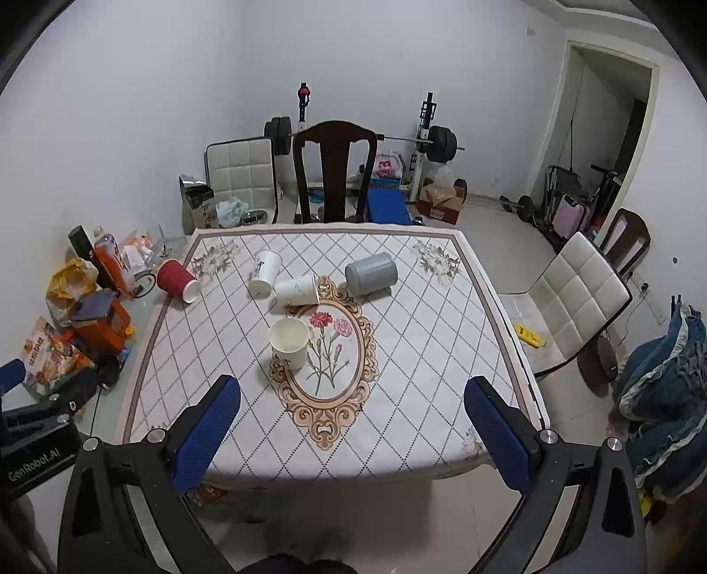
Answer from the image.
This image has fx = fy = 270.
**Depth reading at the white printed cup located at <264, 274>? A rough figure will do.**
approximately 61 centimetres

**Is the red ribbed cup located at <177, 279> nearer to the camera than the white paper cup located at <290, 343>, or the other way round?**
the white paper cup

**Please compute the straight-line distance between the white printed cup located at <264, 274> and the white chair located at <579, 292>. A rough figure will do.**
approximately 116 centimetres

**How far does the dark chair located at <334, 172> lie from the point of view of this shot? A rough figure will do.**
approximately 130 centimetres

**What's the distance from my viewpoint to the white chair located at <579, 292>? A rough figure will do.**
approximately 83 centimetres

**Which of the spot at pixel <523, 260> and the grey cup located at <370, 274> is the camera farther from?**
the spot at pixel <523, 260>

**dist the white paper cup located at <290, 343> to the grey cup located at <370, 274>? A rough figure will do.**
approximately 25 centimetres

